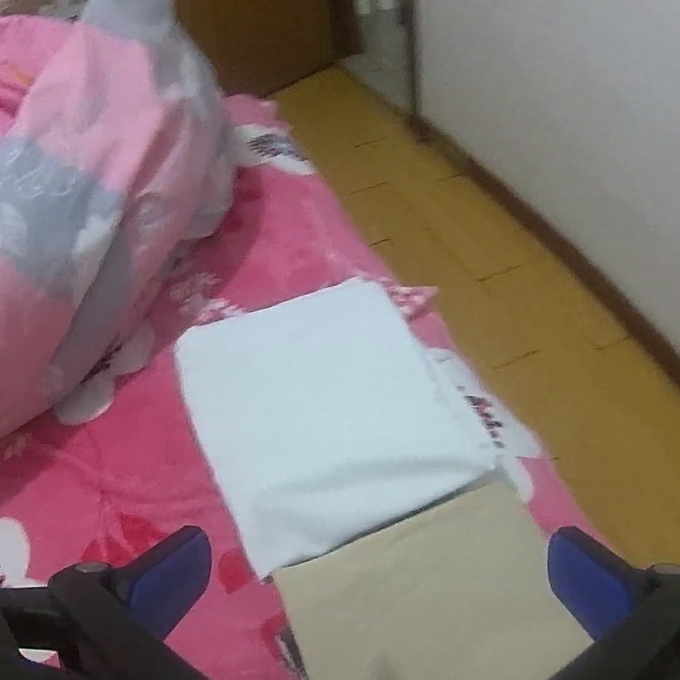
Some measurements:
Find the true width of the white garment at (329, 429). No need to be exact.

That'd be about 238 millimeters.

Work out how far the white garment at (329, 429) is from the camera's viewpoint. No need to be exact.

Roughly 549 millimeters.

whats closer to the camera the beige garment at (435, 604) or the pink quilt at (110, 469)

The beige garment is closest.

